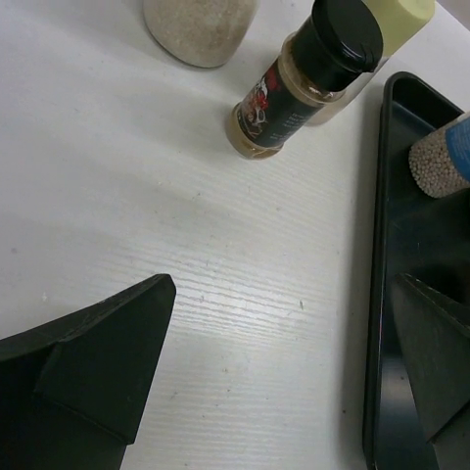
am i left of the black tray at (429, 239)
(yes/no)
Yes

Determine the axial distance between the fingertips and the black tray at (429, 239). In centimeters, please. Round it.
13cm

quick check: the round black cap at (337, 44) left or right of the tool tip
Right

